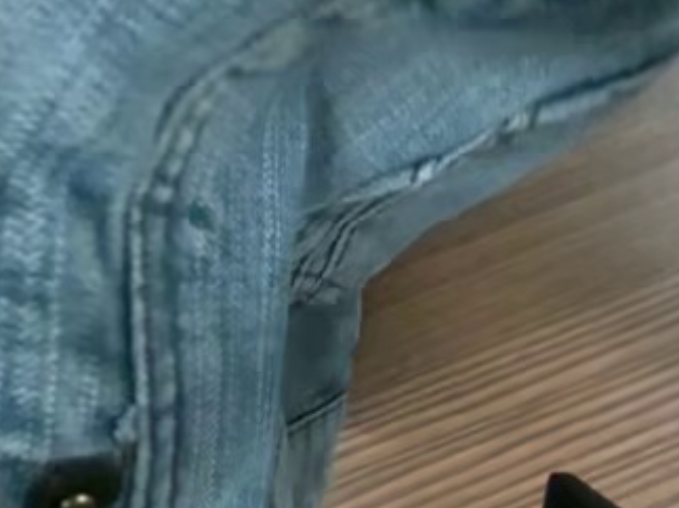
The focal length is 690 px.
Question: Is the gap between the camera and the spot at <654, 106> smaller than 20 in?
A) No B) Yes
Answer: B)

Question: Along the camera's depth axis, how much farther is the spot at <663, 171> than the spot at <95, 475>?
A) 4.9 in B) 7.1 in C) 3.4 in
Answer: B)

Question: What's the camera's distance to the spot at <619, 240>?
A) 18.4 in B) 11.1 in
Answer: B)

Question: Estimate the distance from the camera to the spot at <570, 416>.
A) 11.7 in B) 3.8 in C) 6.7 in
Answer: A)

Question: how far between the spot at <623, 431> and the spot at <654, 106>
A) 5.5 in B) 1.5 in C) 2.9 in
Answer: A)

Question: From the camera, how far is the spot at <499, 330>?
A) 11.2 in B) 22.0 in
Answer: A)

